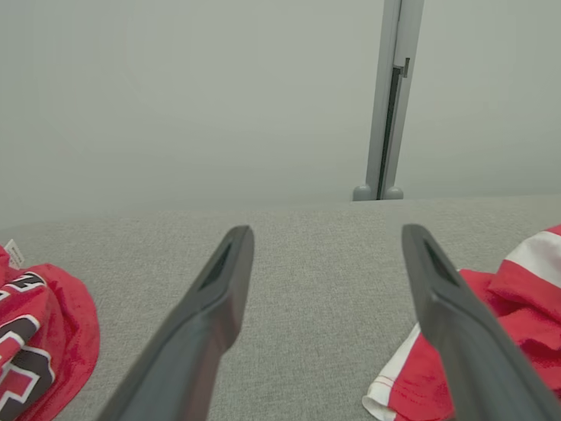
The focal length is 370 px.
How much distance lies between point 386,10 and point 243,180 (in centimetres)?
41.5

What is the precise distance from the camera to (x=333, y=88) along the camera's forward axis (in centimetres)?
69.2

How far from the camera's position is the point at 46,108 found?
2.310 feet

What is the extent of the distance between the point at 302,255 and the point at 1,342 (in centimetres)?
22.8

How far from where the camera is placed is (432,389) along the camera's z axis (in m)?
0.222

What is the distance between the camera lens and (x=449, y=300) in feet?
0.243

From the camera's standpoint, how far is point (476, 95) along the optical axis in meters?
0.682

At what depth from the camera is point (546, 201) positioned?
1.534ft

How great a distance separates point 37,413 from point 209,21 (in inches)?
23.19

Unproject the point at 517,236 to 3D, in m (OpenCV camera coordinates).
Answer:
(0.260, 0.028, 0.377)

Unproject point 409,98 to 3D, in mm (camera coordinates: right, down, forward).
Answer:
(247, -216, 690)

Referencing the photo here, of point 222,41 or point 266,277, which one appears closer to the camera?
point 266,277

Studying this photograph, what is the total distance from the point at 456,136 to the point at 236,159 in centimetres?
44.9

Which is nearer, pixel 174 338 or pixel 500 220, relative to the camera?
pixel 174 338

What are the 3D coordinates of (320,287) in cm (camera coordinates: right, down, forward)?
(3.5, 6.7, 32.2)

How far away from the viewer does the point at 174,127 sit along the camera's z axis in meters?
0.725

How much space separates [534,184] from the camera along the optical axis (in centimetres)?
77.8

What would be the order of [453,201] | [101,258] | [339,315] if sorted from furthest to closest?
[453,201] → [101,258] → [339,315]

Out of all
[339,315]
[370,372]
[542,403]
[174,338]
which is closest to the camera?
[542,403]

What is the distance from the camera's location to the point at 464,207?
457 mm

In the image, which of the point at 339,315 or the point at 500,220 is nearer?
the point at 339,315

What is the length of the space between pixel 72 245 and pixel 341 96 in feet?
1.644

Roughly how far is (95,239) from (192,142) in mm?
356
